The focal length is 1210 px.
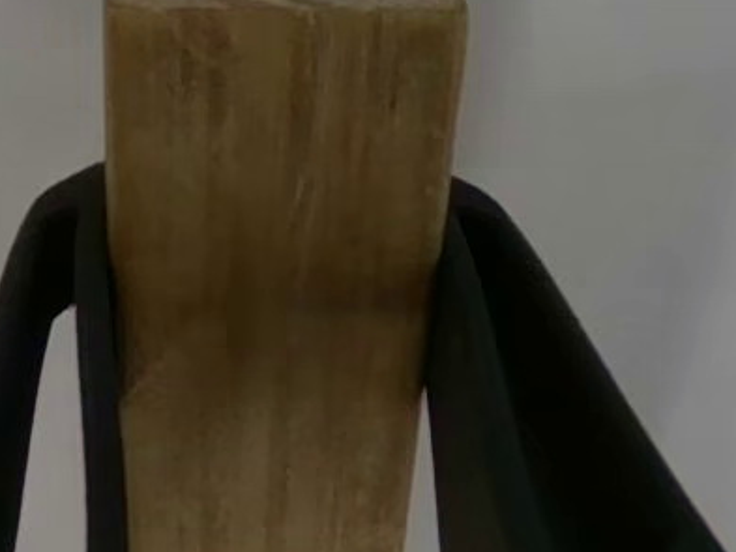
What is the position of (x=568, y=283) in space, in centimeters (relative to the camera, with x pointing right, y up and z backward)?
(2.7, -0.1, -17.6)

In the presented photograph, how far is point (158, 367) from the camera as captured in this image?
0.348 ft

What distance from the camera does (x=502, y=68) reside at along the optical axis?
0.16m

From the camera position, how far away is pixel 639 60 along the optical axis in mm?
162

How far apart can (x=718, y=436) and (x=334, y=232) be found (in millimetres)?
111

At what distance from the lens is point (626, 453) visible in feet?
0.29

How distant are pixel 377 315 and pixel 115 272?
0.02 m

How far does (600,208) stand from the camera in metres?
0.17

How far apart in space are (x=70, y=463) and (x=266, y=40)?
0.10 meters

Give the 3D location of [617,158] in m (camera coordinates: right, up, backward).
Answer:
(0.032, 0.016, -0.168)

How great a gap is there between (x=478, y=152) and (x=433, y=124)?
0.07m

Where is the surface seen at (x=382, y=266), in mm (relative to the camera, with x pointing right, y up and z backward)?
(1, 1, -105)

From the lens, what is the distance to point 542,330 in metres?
0.10

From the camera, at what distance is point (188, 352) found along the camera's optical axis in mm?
106

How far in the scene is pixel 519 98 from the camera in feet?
0.53

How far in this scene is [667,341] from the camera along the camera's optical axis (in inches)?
7.23
